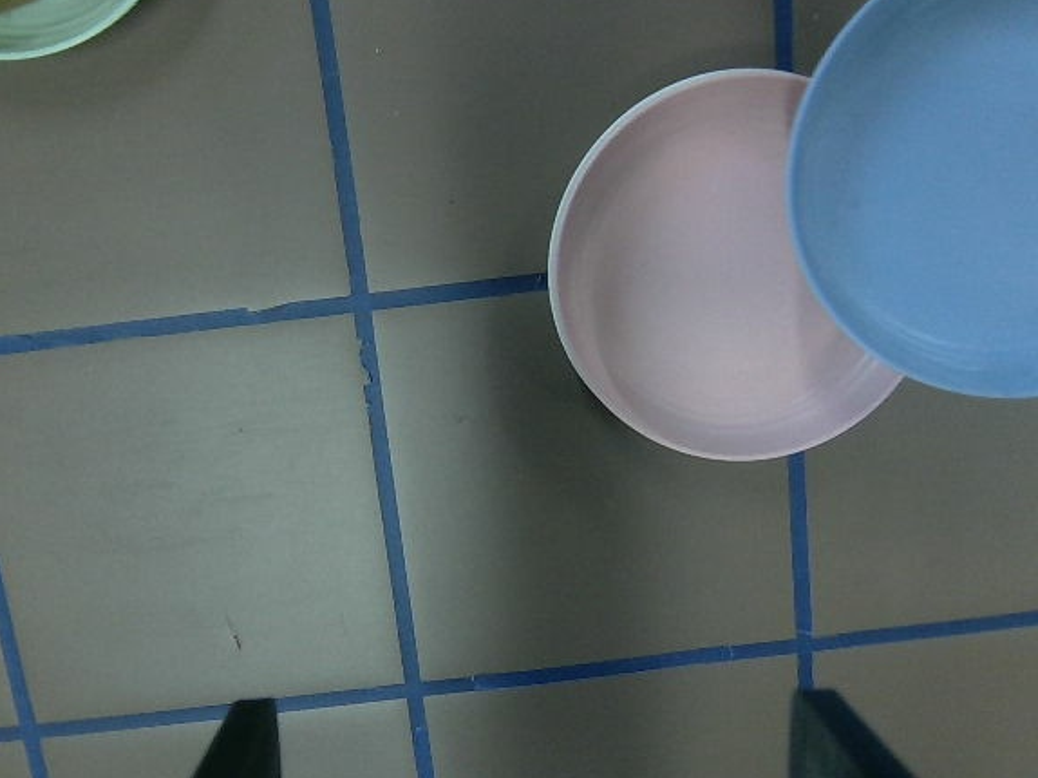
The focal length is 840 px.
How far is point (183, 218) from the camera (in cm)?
46.3
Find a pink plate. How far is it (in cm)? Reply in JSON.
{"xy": [695, 283], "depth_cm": 46.9}
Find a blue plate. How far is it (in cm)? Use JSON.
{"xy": [948, 176], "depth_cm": 41.6}
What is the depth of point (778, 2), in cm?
44.5
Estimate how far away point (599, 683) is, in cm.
52.0
